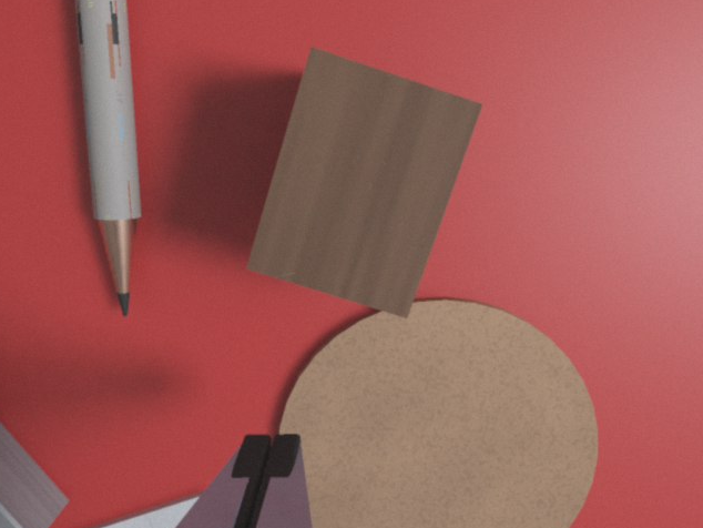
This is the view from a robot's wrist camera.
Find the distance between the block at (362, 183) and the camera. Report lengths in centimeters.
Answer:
12.1
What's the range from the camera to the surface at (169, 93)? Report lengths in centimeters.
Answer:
15.9
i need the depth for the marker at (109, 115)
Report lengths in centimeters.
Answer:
14.9
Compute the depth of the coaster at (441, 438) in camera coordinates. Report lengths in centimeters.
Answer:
17.5
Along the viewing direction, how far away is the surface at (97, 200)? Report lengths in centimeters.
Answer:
15.4
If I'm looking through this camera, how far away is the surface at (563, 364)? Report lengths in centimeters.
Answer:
17.0
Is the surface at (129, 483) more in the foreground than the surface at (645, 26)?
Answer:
No
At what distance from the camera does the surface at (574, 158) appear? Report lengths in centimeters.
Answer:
16.3
